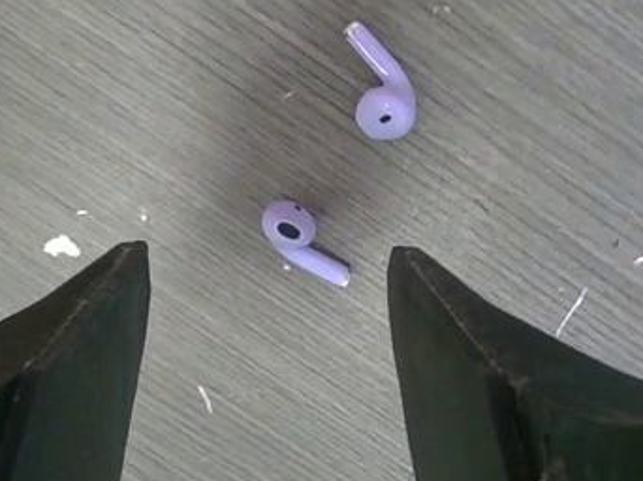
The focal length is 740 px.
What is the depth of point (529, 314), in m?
0.219
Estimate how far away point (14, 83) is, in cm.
21.2
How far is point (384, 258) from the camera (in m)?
0.218
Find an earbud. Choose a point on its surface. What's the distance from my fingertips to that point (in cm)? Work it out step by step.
Where the fingertips would meet: pixel (266, 260), depth ≈ 14.9 cm
Earbud: pixel (290, 228), depth ≈ 20.4 cm
Forward = object depth − fingertip depth = 20.4 − 14.9 = 5.5 cm
Right of the fingertips ≈ 0.6 cm
Down from the fingertips ≈ -0.2 cm
Distance = √(forward² + right² + down²) = √(5.5² + 0.6² + (-0.2)²) = 5.5 cm
